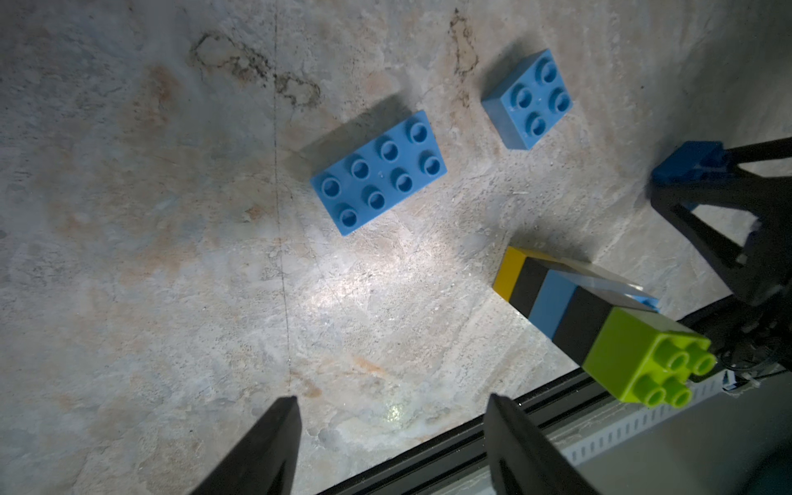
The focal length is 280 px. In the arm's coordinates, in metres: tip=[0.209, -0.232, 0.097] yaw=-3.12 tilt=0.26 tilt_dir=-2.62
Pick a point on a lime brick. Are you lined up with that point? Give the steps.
Lime brick: pixel (644, 356)
Spot straight below the gripper: (360, 288)
Gap right in the picture ≈ 0.104 m
Gap up in the picture ≈ 0.004 m
Picture right, in the arm's axes = (cos(yaw), sin(yaw)) = (cos(-3.12), sin(-3.12)) = (-1.000, -0.022)
Picture up, in the arm's axes = (-sin(yaw), cos(yaw)) = (0.022, -1.000)
Move = gap right × picture right + gap up × picture up = 0.104 × (-1.000, -0.022) + 0.004 × (0.022, -1.000) = (-0.104, -0.006) m
Target = tip + move = (0.209, -0.232) + (-0.104, -0.006) = (0.105, -0.238) m
Length of the move = √((-0.104)² + (-0.006)²) = 0.104 m
Lined up (within 0.02 m)? 0.104 ≥ 0.02, so no
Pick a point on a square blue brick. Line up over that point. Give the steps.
Square blue brick: pixel (529, 102)
Spot straight below the gripper: (360, 288)
Gap right in the picture ≈ 0.086 m
Gap up in the picture ≈ 0.098 m
Picture right, in the arm's axes = (cos(yaw), sin(yaw)) = (cos(-3.12), sin(-3.12)) = (-1.000, -0.022)
Picture up, in the arm's axes = (-sin(yaw), cos(yaw)) = (0.022, -1.000)
Move = gap right × picture right + gap up × picture up = 0.086 × (-1.000, -0.022) + 0.098 × (0.022, -1.000) = (-0.084, -0.100) m
Target = tip + move = (0.209, -0.232) + (-0.084, -0.100) = (0.125, -0.332) m
Length of the move = √((-0.084)² + (-0.100)²) = 0.131 m
Already lined up (within 0.02 m)? 0.131 ≥ 0.02, so no
